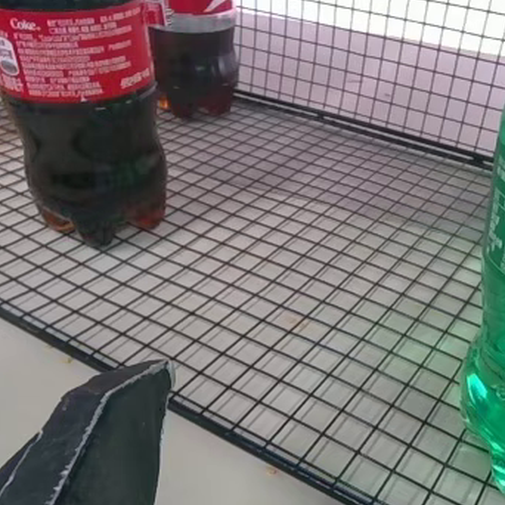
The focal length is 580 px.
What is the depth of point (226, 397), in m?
0.201
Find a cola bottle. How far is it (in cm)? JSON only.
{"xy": [64, 24], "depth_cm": 21.6}
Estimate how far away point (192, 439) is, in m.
0.185
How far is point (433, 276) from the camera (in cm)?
27.3
